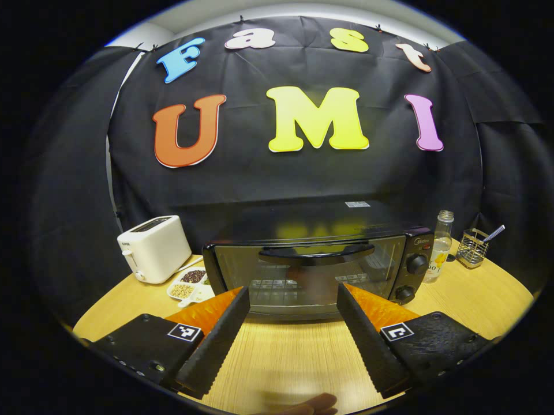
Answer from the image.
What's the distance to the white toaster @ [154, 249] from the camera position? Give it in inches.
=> I'd estimate 15.1in.
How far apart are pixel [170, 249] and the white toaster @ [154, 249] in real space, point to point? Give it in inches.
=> Looks like 2.7in.
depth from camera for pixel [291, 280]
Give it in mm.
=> It's 234mm away.
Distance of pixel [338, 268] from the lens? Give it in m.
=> Around 0.220m.
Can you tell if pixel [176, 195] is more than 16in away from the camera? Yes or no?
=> Yes.
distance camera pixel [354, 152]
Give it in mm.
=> Depth: 540mm.
